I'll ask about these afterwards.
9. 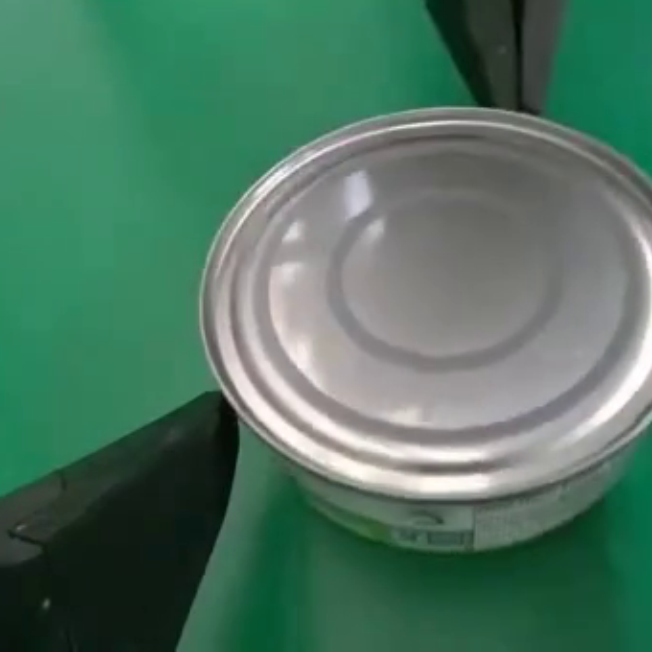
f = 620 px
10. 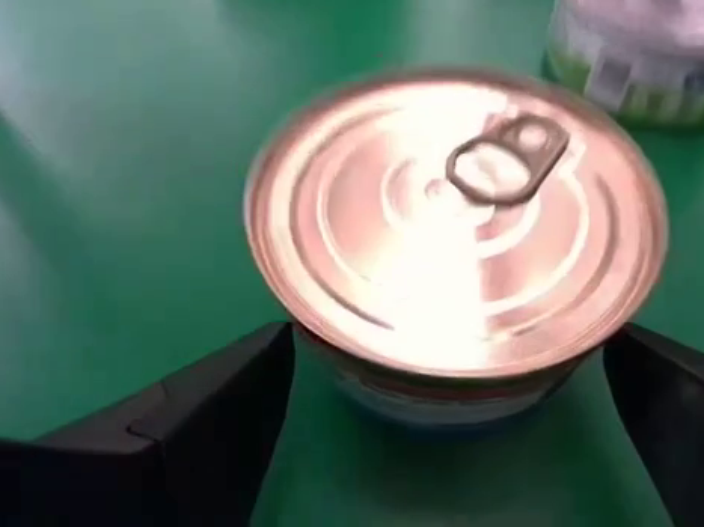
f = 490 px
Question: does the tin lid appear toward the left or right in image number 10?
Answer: right

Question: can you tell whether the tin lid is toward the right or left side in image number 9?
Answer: right

